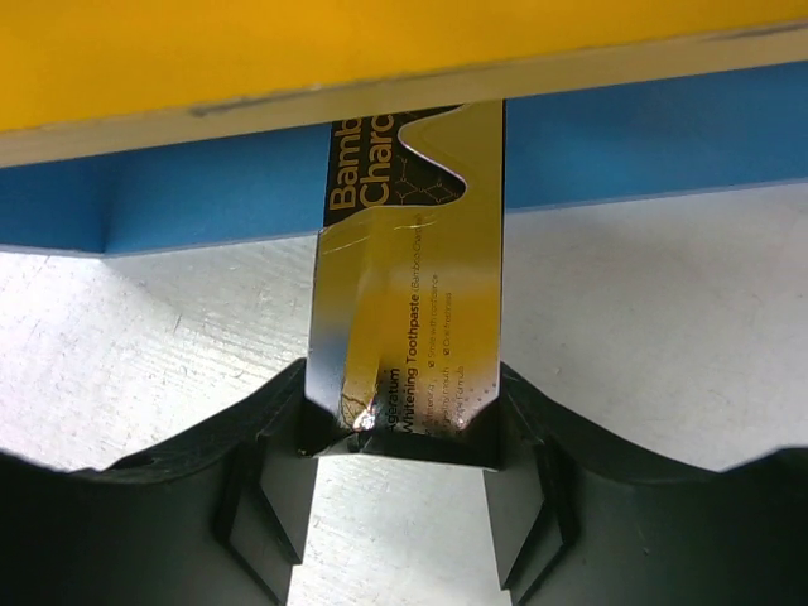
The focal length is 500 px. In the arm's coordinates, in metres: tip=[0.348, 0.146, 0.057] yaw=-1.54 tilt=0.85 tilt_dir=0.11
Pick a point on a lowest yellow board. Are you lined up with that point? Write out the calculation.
Lowest yellow board: pixel (379, 63)
Where the gripper would land if it went straight down: (391, 363)
Offset right in the picture ≈ 0.008 m, after correcting for the viewing angle (in raw pixels, the point is left of the landing spot)
Offset up in the picture ≈ 0.051 m
Picture right, in the arm's axes = (cos(yaw), sin(yaw)) = (cos(-1.54), sin(-1.54)) = (0.031, -1.000)
Picture up, in the arm's axes = (-sin(yaw), cos(yaw)) = (1.000, 0.031)
Move = offset right × picture right + offset up × picture up = 0.008 × (0.031, -1.000) + 0.051 × (1.000, 0.031) = (0.051, -0.006) m
Target = tip + move = (0.348, 0.146) + (0.051, -0.006) = (0.399, 0.140) m
Length of the move = √(0.051² + (-0.006)²) = 0.051 m
Lined up (within 0.02 m)? 0.051 ≥ 0.02, so no
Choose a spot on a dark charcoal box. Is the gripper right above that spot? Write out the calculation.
Dark charcoal box: pixel (404, 291)
Where the gripper would land if it went straight down: (391, 363)
Offset right in the picture ≈ 0.006 m
Offset up in the picture ≈ 0.022 m
Picture right, in the arm's axes = (cos(yaw), sin(yaw)) = (cos(-1.54), sin(-1.54)) = (0.031, -1.000)
Picture up, in the arm's axes = (-sin(yaw), cos(yaw)) = (1.000, 0.031)
Move = offset right × picture right + offset up × picture up = 0.006 × (0.031, -1.000) + 0.022 × (1.000, 0.031) = (0.022, -0.005) m
Target = tip + move = (0.348, 0.146) + (0.022, -0.005) = (0.370, 0.141) m
Length of the move = √(0.022² + (-0.005)²) = 0.023 m
Lined up (within 0.02 m)? 0.023 ≥ 0.02, so no
